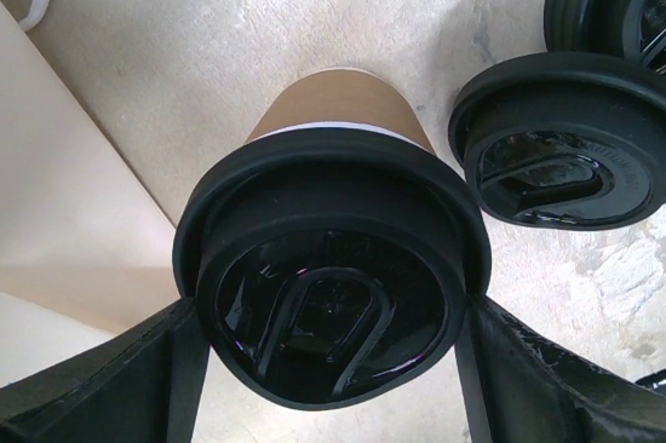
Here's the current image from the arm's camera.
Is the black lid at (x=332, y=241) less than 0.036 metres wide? no
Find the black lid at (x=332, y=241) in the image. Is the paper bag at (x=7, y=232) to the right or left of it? left
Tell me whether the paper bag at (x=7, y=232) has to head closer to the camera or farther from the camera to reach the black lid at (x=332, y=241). closer
